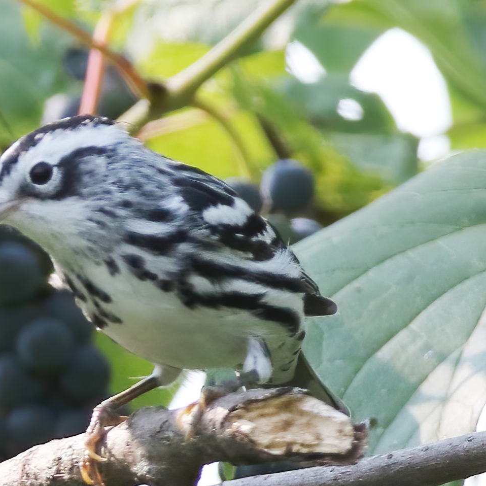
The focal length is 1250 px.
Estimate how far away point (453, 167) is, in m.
0.244
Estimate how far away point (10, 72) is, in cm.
30.4
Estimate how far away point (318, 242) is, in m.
0.238
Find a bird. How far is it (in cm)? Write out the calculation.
Location: (157, 261)
Edge pixels: (11, 145), (342, 406)
Apparent span = sqrt((342 - 11)^2 + (406 - 145)^2) = 422 px
Actual span: about 7.4 cm
Depth = focal length * actual span / apparent span = 1250 * 7.4 / 422 = 21.9 cm
